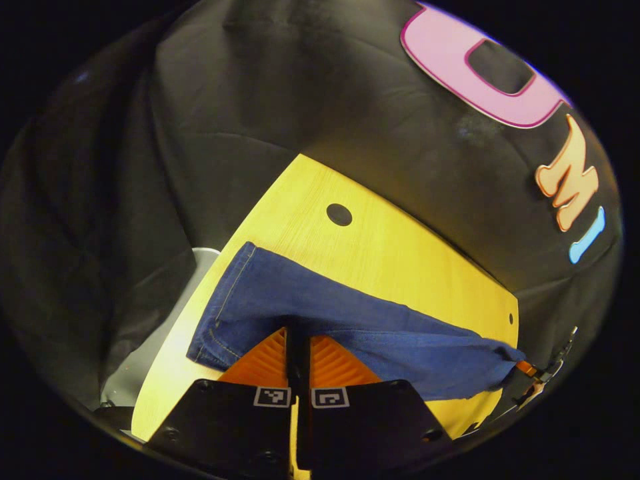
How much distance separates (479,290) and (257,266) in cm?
59.6

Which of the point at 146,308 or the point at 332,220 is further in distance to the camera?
the point at 146,308

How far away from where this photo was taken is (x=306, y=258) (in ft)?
0.972

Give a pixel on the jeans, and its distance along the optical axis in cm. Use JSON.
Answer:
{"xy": [343, 319], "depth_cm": 26.4}

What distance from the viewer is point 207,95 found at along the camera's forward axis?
28.6cm

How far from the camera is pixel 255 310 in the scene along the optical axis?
225mm

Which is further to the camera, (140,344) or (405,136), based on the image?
(140,344)

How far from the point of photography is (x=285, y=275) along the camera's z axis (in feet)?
0.863

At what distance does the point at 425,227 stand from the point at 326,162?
0.950 feet

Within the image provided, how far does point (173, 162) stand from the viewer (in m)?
0.424

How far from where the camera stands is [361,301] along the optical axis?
29.1cm

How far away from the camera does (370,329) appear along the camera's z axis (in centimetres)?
27.3

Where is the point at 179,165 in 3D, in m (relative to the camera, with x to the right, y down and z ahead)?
(-0.362, -0.228, 0.438)

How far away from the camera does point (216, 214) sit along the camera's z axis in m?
0.626

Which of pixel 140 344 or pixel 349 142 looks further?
pixel 140 344

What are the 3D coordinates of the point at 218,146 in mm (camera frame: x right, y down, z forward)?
(-226, -246, 403)

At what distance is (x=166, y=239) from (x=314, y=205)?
0.563 metres

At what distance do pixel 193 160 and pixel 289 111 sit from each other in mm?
288

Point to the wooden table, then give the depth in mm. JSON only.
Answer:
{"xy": [382, 254], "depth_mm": 365}

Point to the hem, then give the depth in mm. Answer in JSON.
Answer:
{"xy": [219, 299], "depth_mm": 213}
